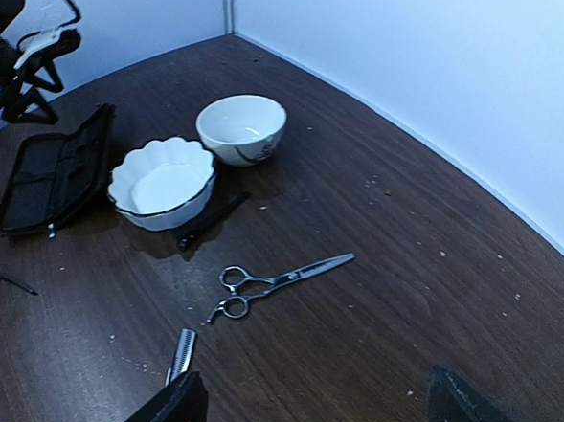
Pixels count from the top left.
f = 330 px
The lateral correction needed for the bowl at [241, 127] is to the left.
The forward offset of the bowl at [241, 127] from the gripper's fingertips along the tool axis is 39.6cm.
